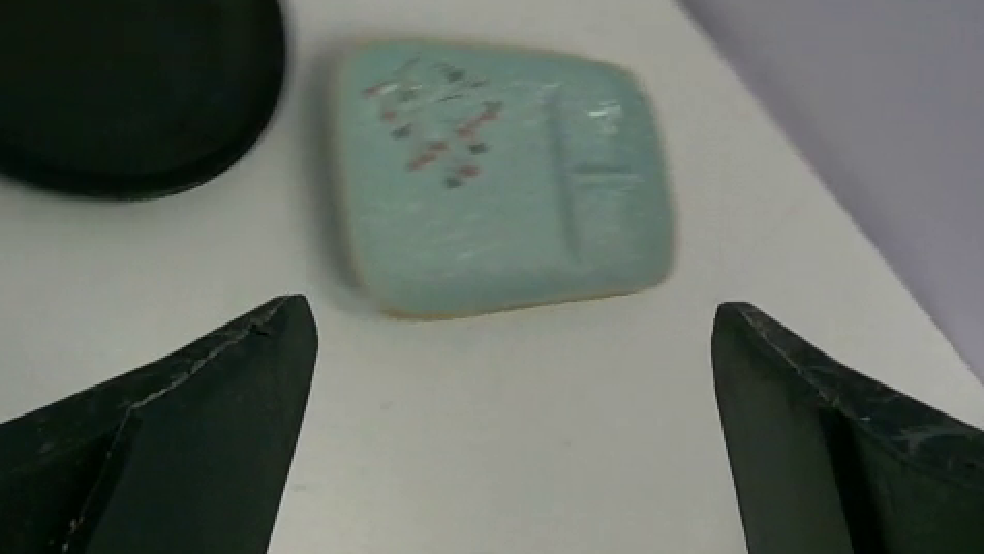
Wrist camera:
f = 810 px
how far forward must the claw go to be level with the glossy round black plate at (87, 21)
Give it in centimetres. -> approx. 17.2 centimetres
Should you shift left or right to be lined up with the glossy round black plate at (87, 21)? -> left
